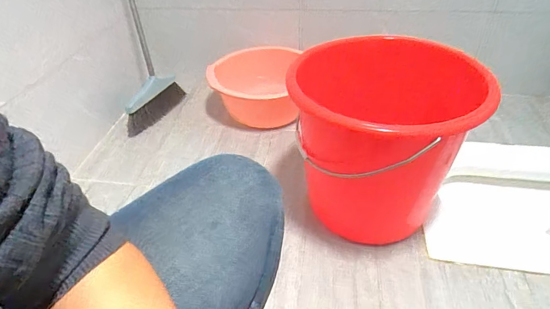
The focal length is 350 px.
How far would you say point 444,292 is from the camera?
0.706m

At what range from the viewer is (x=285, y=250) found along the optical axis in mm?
781

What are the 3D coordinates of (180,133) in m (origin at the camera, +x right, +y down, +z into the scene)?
(-0.311, -0.070, 1.167)

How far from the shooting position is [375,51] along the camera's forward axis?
83.0 cm

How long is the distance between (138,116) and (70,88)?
0.202 metres

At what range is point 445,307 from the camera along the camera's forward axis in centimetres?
68.2

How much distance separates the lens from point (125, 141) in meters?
1.128

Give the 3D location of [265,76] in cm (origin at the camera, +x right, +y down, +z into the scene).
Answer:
(-3.2, -26.6, 120.9)

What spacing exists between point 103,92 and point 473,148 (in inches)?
43.33

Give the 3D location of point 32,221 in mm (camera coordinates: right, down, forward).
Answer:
(-148, 41, 216)

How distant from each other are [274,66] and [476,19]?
0.683 metres

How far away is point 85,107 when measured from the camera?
106.5 centimetres

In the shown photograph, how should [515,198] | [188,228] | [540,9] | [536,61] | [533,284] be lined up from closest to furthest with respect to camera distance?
[188,228] < [533,284] < [515,198] < [540,9] < [536,61]

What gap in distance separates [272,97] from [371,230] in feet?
1.476

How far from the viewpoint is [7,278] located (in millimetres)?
216

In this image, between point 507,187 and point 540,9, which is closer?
point 507,187

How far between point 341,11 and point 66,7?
84.6 cm

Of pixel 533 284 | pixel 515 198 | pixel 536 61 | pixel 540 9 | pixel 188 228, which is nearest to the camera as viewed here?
pixel 188 228

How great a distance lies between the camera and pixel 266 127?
113.6 cm

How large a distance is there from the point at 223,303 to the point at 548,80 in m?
1.437

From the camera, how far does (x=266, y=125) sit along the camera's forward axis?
113.9cm

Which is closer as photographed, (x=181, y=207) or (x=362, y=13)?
(x=181, y=207)
